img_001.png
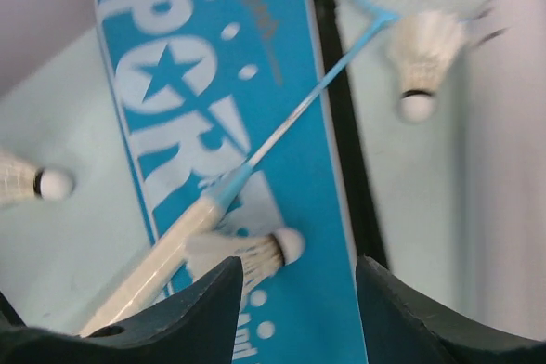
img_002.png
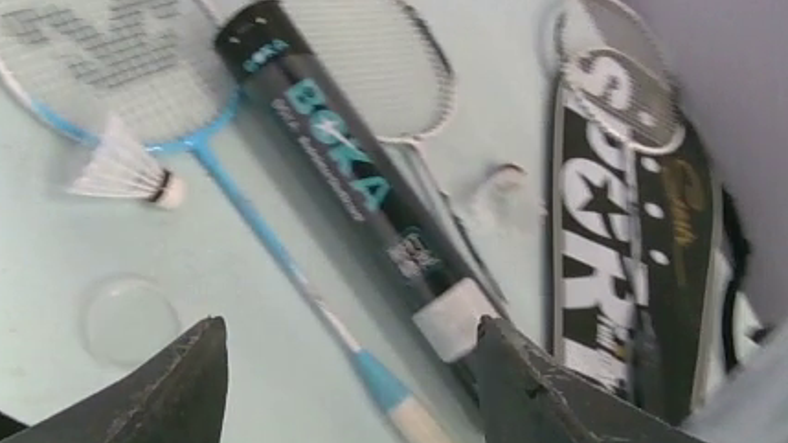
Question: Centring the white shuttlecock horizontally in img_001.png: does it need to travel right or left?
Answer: Left

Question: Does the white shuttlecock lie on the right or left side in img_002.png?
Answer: Left

